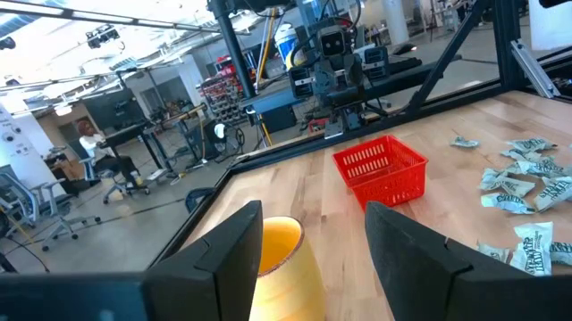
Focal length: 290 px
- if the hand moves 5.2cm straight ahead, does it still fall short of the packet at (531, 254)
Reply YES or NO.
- YES
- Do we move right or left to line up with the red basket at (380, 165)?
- Right
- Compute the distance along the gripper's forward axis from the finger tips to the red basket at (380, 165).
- Approx. 12.4in
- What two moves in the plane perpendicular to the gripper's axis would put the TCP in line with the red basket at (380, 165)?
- Right: 5.0in, then down: 3.8in
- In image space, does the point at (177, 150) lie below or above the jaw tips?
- Above
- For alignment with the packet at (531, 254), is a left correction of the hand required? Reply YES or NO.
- NO
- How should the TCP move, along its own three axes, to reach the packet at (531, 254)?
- Right: 7.3in, then down: 3.6in, then forward: 3.8in
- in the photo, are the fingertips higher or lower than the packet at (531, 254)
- Higher
